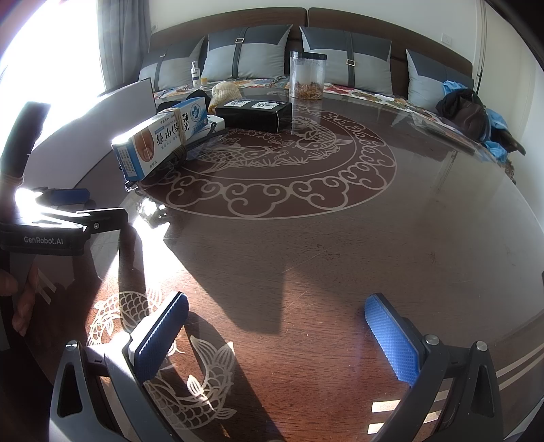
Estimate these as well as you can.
How far is pixel x=294, y=130 located from pixel x=372, y=119, in m? 0.192 metres.
What's the distance from my viewpoint to pixel x=319, y=397, in m? 0.081 metres.
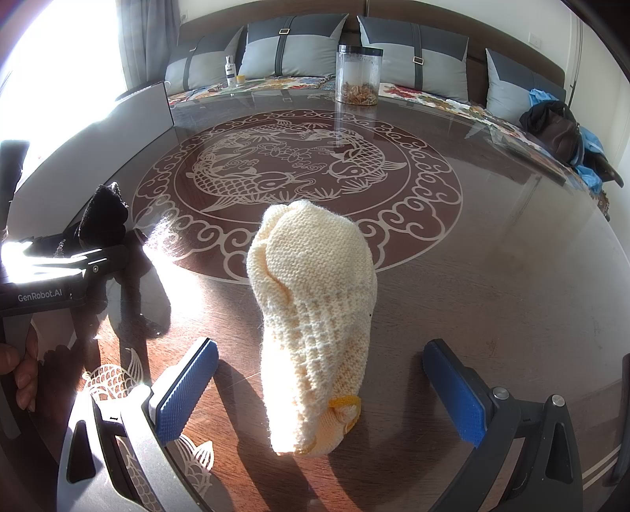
How far is pixel x=252, y=200 located from pixel x=335, y=139, in m? 0.141 metres.
What's the distance from my viewpoint to pixel x=335, y=139, in m? 0.256 metres.
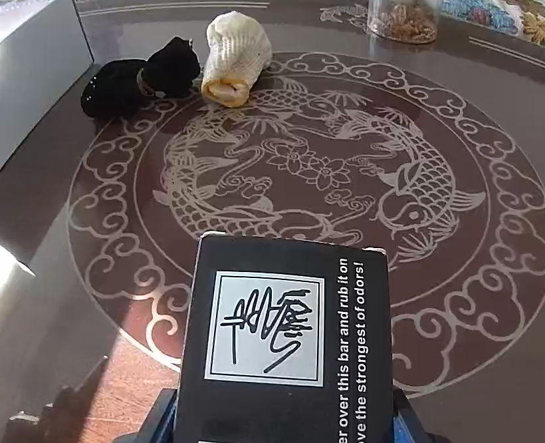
How far is pixel x=347, y=10 located from pixel x=510, y=404, in m? 0.475 metres.
What's the distance from my viewpoint to pixel x=510, y=404, in m? 0.177 metres.
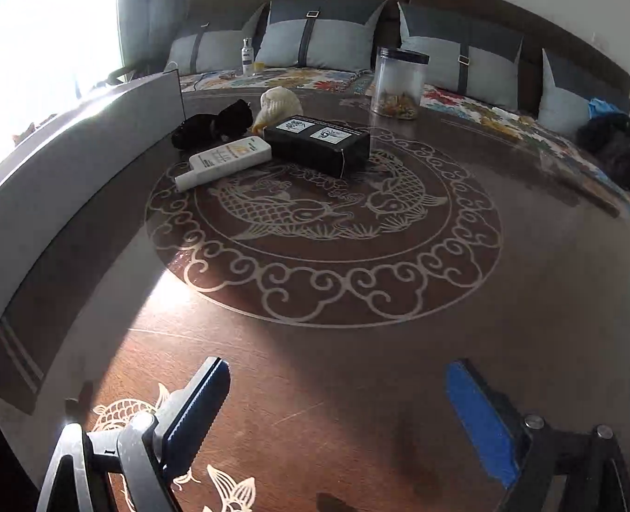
How far is pixel x=543, y=281 located from pixel x=212, y=93, in m? 0.712 metres.
What's the distance from my viewpoint to pixel x=551, y=293, in m? 0.178 metres.
